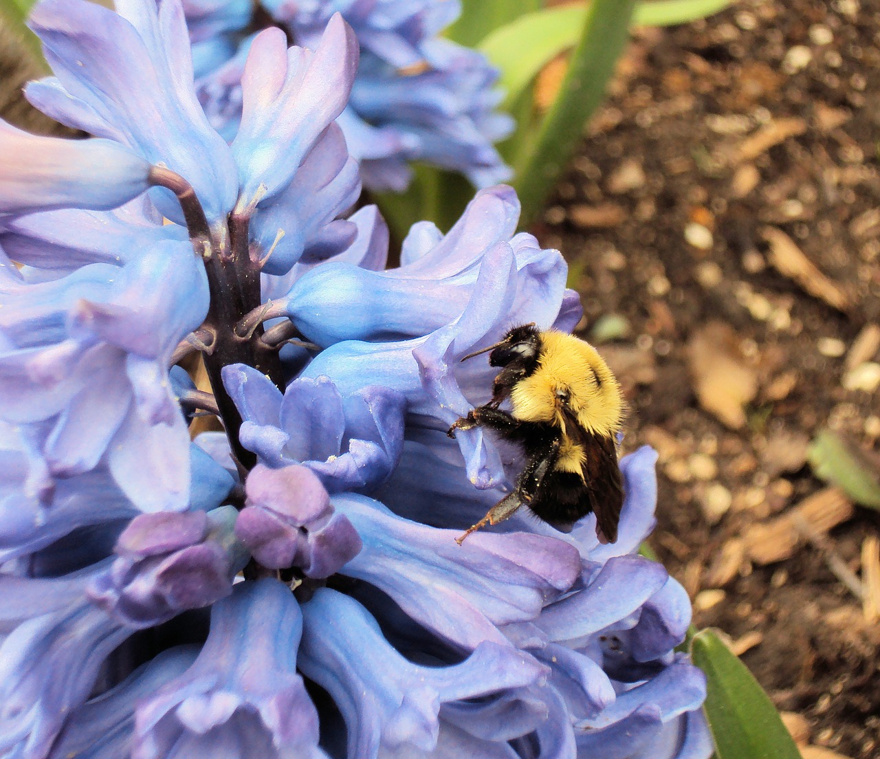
Figure out the depth difference between the wood chip near x=786, y=527 and the closer curled petal near x=456, y=573 Answer: 4.9 inches
distance from camera to the purple flower bud near x=169, y=566? Answer: 4.0 inches
What's the straight distance from point x=537, y=555 over to the wood chip near x=786, y=527? Answer: 5.3 inches
Tell me how far into the scene point x=759, y=576 sits, measured from the camera. Answer: 9.0 inches
Guess how far point x=232, y=310 is from the lens. Answer: 4.6 inches
How much further from the lens than point x=537, y=555 is point x=821, y=215? Answer: 7.2 inches
Using depth, how far is the curled petal near x=456, y=573 from the purple flower bud near x=169, y=566? Answer: 0.9 inches
